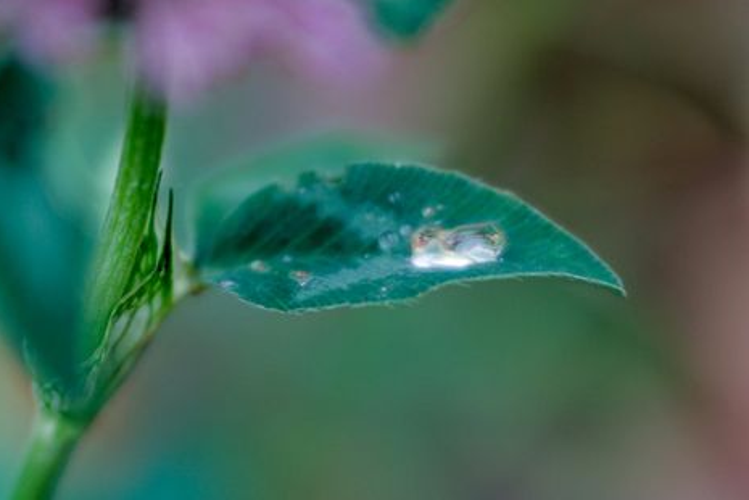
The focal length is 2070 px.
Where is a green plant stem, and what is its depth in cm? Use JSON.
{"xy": [124, 213], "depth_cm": 10.4}
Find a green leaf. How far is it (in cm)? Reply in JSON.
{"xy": [385, 241], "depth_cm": 11.0}
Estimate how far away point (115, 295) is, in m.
0.105
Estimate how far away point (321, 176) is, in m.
0.112
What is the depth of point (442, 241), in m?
0.109
